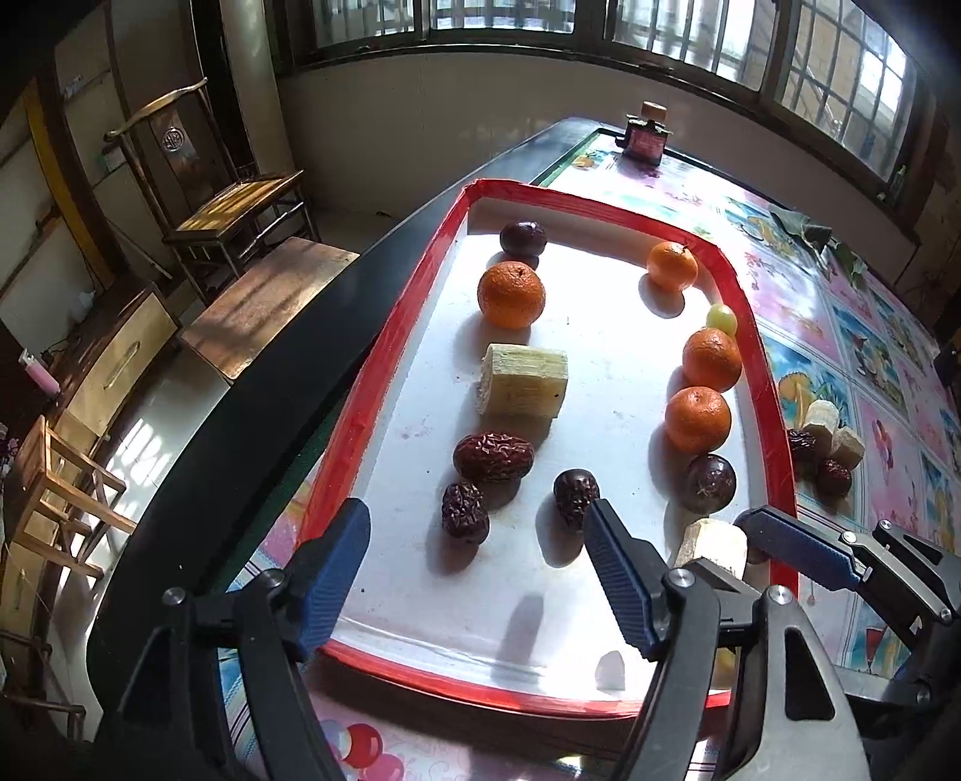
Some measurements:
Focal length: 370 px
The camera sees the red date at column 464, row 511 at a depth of 14 centimeters.
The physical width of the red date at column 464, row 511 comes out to 2 centimeters.
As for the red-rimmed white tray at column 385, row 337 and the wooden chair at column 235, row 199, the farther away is the wooden chair.
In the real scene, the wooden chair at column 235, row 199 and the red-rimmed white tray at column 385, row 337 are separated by 130 centimeters, point to point.
